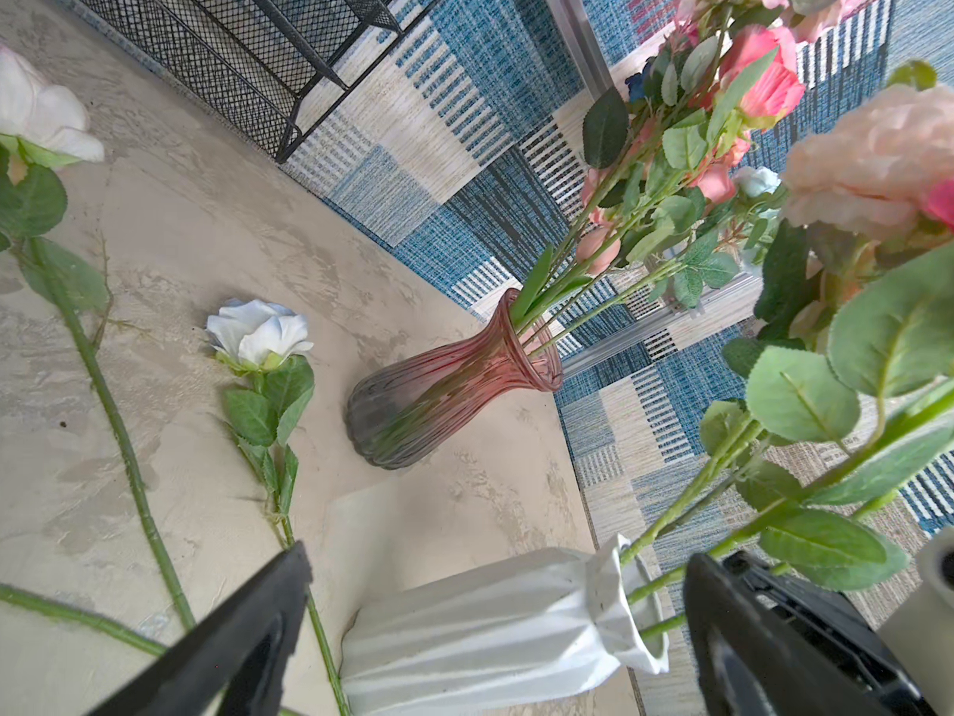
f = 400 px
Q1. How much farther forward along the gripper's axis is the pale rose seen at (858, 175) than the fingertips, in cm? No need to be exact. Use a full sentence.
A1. Along where the gripper points, the separation between its tips and the pale rose seen at (858, 175) is 9 centimetres.

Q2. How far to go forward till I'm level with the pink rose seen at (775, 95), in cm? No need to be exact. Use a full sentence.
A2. Depth-wise, along the approach, the pink rose seen at (775, 95) lies in front of the fingers by 29 centimetres.

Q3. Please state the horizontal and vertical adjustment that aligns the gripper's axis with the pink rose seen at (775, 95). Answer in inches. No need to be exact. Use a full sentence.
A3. To center the pink rose seen at (775, 95) on the tool axis, the gripper moves 9 inches to the right and 4 inches up.

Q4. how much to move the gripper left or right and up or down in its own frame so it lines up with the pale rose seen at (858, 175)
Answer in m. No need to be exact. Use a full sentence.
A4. To line the gripper up with the pale rose seen at (858, 175) in its own frame, it should move 0.13 metres to the right and 0.07 metres up.

